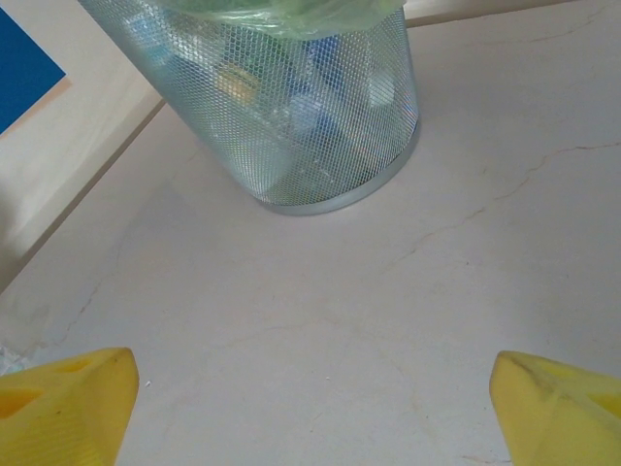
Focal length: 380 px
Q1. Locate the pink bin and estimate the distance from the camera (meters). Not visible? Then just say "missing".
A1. missing

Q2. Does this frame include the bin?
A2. Yep

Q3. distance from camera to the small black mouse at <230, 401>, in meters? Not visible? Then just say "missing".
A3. missing

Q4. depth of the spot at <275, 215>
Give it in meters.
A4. 0.408 metres, roughly.

